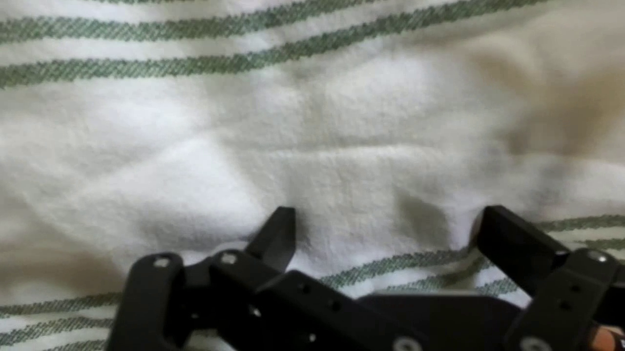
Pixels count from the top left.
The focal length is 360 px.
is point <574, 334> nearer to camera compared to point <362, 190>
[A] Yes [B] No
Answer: [A]
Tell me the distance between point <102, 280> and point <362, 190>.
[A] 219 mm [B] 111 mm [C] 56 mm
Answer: [B]
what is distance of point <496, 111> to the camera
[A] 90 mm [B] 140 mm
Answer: [B]
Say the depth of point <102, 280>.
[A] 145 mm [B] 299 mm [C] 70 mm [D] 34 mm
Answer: [A]
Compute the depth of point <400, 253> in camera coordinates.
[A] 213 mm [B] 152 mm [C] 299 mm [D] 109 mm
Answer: [B]
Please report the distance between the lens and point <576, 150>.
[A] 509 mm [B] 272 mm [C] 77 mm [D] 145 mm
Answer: [D]
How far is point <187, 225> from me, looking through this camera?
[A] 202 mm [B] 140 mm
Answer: [B]
